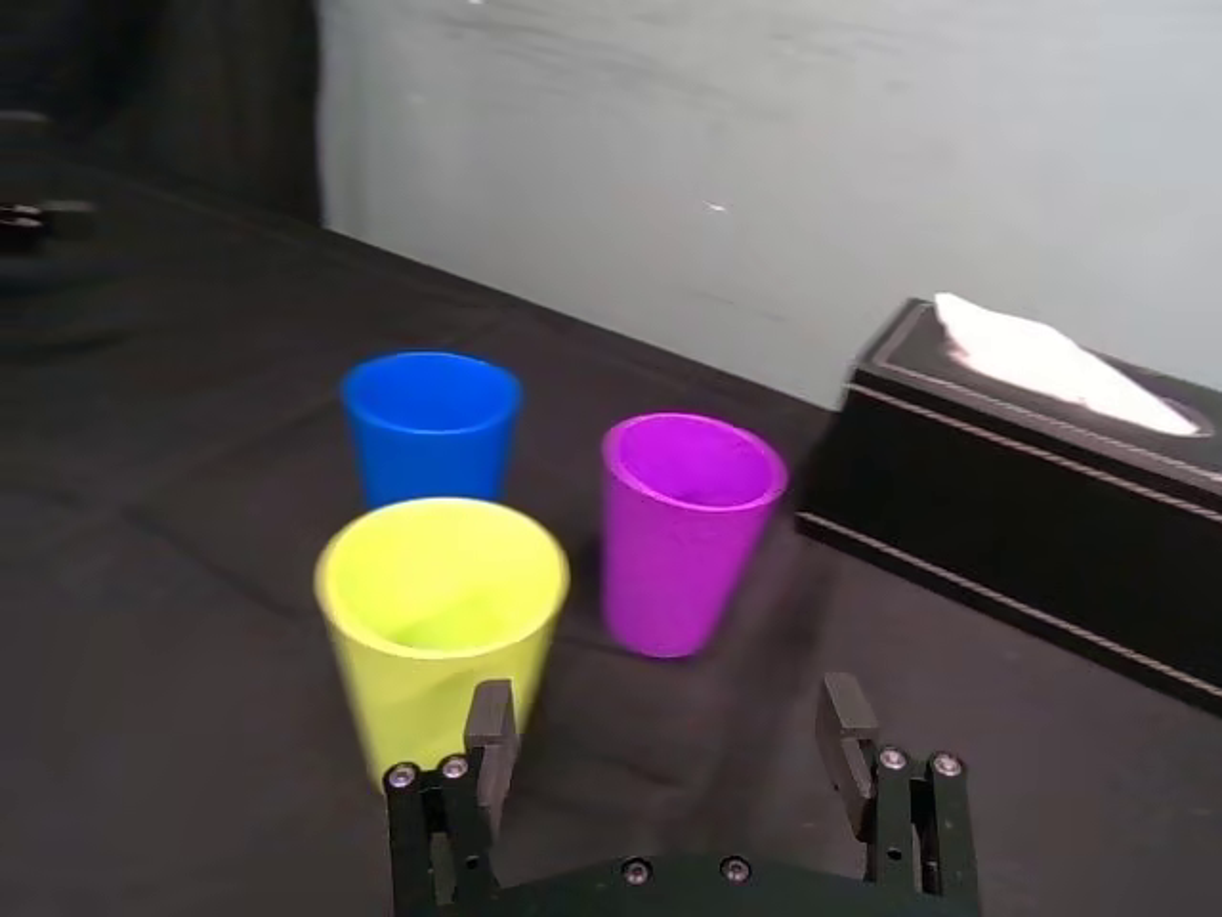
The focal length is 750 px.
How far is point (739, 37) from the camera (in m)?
0.670
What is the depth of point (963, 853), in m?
0.137
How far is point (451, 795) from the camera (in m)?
0.148
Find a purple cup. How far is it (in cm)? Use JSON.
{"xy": [688, 526], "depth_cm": 24.9}
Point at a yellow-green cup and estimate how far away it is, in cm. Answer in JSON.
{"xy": [442, 619], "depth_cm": 24.4}
